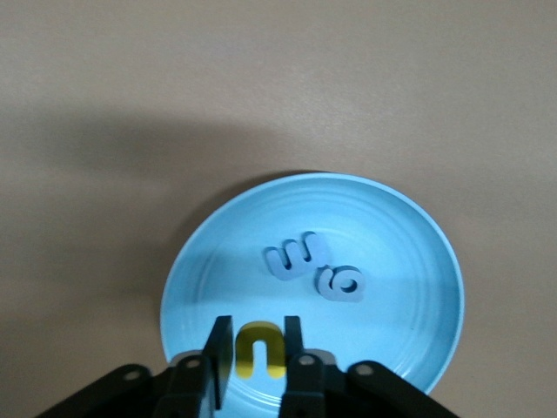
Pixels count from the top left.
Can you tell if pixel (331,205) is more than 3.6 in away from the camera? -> yes
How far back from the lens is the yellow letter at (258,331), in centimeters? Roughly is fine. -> Approximately 15 cm.
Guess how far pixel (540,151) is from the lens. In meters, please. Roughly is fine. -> Looks like 0.23 m.
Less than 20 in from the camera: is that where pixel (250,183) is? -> yes
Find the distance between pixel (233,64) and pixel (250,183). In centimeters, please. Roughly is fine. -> I'd say 7 cm.
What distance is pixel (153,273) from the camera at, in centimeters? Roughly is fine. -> The depth is 23 cm.
